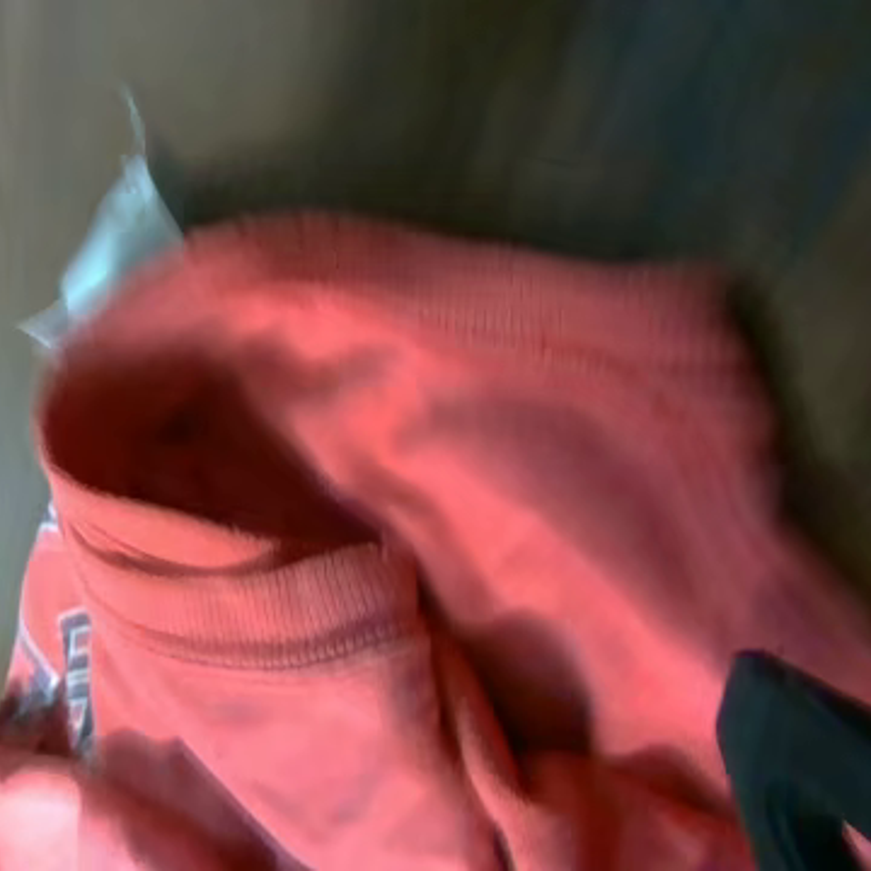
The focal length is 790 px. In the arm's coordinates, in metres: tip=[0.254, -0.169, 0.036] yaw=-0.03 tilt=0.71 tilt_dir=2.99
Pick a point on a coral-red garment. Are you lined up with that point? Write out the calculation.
Coral-red garment: at (431, 552)
Spot straight below the gripper: (517, 571)
Error right in the image ≈ -0.015 m
Error up in the image ≈ 0.000 m
Image right, in the arm's axes = (cos(yaw), sin(yaw)) = (cos(-0.03), sin(-0.03)) = (1.000, -0.030)
Image up, in the arm's axes = (-sin(yaw), cos(yaw)) = (0.030, 1.000)
Move = error right · image right + error up · image up = -0.015 · (1.000, -0.030) + 0.000 · (0.030, 1.000) = (-0.015, 0.000) m
Target = tip + move = (0.254, -0.169) + (-0.015, 0.000) = (0.239, -0.169) m
Length of the move = √((-0.015)² + 0.000²) = 0.015 m
Lined up (within 0.02 m)? 0.015 < 0.02, so yes
